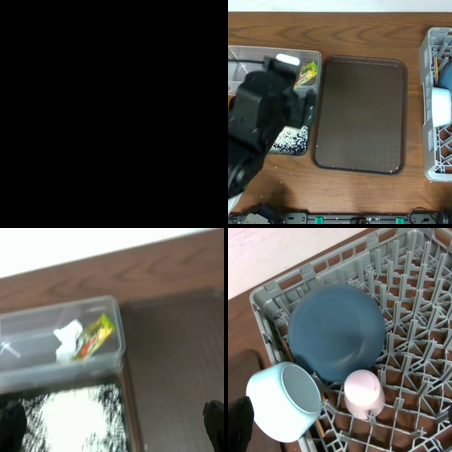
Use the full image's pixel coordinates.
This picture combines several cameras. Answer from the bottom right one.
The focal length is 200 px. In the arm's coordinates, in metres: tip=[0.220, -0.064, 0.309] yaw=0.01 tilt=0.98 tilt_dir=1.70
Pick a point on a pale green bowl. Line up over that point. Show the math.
Pale green bowl: at (286, 402)
Spot straight below the gripper: (378, 447)
Gap right in the picture ≈ -0.108 m
Gap up in the picture ≈ 0.044 m
Picture right, in the arm's axes = (cos(yaw), sin(yaw)) = (cos(0.01), sin(0.01)) = (1.000, 0.010)
Picture up, in the arm's axes = (-sin(yaw), cos(yaw)) = (-0.010, 1.000)
Move = gap right × picture right + gap up × picture up = -0.108 × (1.000, 0.010) + 0.044 × (-0.010, 1.000) = (-0.108, 0.043) m
Target = tip + move = (0.220, -0.064) + (-0.108, 0.043) = (0.112, -0.021) m
Distance to move = √((-0.108)² + 0.043²) = 0.116 m
Lined up before moving (within 0.02 m)? 0.116 ≥ 0.02, so no
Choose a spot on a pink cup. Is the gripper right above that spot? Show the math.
Pink cup: at (363, 393)
Spot straight below the gripper: (378, 447)
Gap right in the picture ≈ -0.013 m
Gap up in the picture ≈ 0.068 m
Picture right, in the arm's axes = (cos(yaw), sin(yaw)) = (cos(0.01), sin(0.01)) = (1.000, 0.010)
Picture up, in the arm's axes = (-sin(yaw), cos(yaw)) = (-0.010, 1.000)
Move = gap right × picture right + gap up × picture up = -0.013 × (1.000, 0.010) + 0.068 × (-0.010, 1.000) = (-0.014, 0.068) m
Target = tip + move = (0.220, -0.064) + (-0.014, 0.068) = (0.206, 0.004) m
Distance to move = √((-0.014)² + 0.068²) = 0.069 m
Lined up (within 0.02 m)? 0.069 ≥ 0.02, so no
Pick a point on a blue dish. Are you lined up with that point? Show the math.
Blue dish: at (335, 330)
Spot straight below the gripper: (378, 447)
Gap right in the picture ≈ -0.059 m
Gap up in the picture ≈ 0.181 m
Picture right, in the arm's axes = (cos(yaw), sin(yaw)) = (cos(0.01), sin(0.01)) = (1.000, 0.010)
Picture up, in the arm's axes = (-sin(yaw), cos(yaw)) = (-0.010, 1.000)
Move = gap right × picture right + gap up × picture up = -0.059 × (1.000, 0.010) + 0.181 × (-0.010, 1.000) = (-0.061, 0.180) m
Target = tip + move = (0.220, -0.064) + (-0.061, 0.180) = (0.159, 0.116) m
Distance to move = √((-0.061)² + 0.180²) = 0.190 m
Lined up (within 0.02 m)? 0.190 ≥ 0.02, so no
